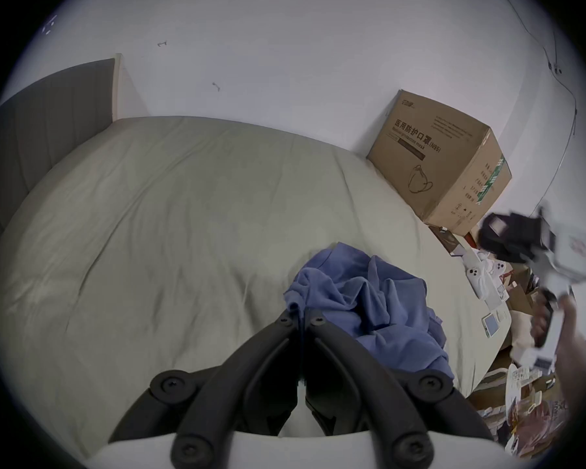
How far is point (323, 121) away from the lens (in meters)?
0.861

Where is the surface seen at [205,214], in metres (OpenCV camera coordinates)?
(-0.159, -0.037, 0.312)

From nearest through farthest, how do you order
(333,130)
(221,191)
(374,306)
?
(374,306)
(221,191)
(333,130)

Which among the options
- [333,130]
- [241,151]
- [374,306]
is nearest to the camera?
[374,306]

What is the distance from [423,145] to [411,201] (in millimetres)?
275

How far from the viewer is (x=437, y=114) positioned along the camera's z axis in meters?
0.534

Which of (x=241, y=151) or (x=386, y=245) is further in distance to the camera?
(x=241, y=151)

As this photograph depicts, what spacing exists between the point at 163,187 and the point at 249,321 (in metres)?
0.323

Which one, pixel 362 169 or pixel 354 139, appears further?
pixel 354 139

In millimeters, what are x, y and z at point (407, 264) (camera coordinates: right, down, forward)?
(283, 74, 397)

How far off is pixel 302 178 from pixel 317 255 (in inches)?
11.32

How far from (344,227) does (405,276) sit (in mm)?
179

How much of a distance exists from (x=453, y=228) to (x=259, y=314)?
970 millimetres

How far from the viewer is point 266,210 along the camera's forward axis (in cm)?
36.8

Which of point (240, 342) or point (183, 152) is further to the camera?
point (183, 152)

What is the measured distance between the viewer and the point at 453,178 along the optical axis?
0.507 metres

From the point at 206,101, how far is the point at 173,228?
31.06 inches

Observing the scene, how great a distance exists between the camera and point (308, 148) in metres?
0.742

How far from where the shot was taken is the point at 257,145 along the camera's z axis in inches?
23.71

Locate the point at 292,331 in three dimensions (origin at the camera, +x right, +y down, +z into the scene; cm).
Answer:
(0.0, 4.8, 8.4)

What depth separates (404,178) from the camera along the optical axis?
75.5 cm

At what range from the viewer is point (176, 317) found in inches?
7.20

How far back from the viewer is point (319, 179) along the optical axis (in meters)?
0.550
